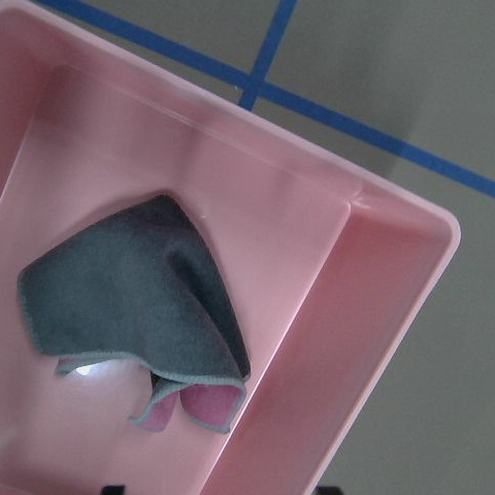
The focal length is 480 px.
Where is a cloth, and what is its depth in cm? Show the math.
Position in the image: (130, 289)
Edge pixels: (92, 225), (170, 416)
Apparent size = √((170 − 92)² + (416 − 225)²) = 206 px
Real size ≈ 14.4 cm
Distance = focal length × real size / apparent size = 480 × 14.4 / 206 = 33.6 cm
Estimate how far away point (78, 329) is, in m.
0.324
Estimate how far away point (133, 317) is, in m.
0.307
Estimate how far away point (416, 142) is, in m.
0.327
